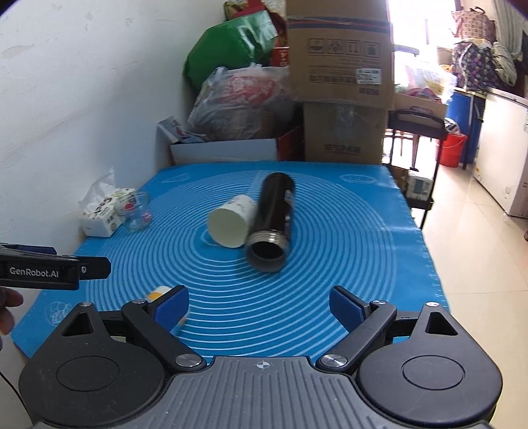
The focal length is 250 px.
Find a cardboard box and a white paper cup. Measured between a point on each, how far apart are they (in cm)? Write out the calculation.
Cardboard box: pixel (340, 133), depth ≈ 62.5 cm
White paper cup: pixel (230, 222), depth ≈ 36.0 cm
Gap across the image ≈ 36.9 cm
Depth gap = 62.5 - 36.0 = 26.5 cm
Straight-line distance = √(gap across the image² + depth gap²) = √(36.9² + 26.5²) = 45.4 cm
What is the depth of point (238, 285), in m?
0.321
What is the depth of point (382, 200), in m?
0.461
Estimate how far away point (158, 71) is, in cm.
61.5
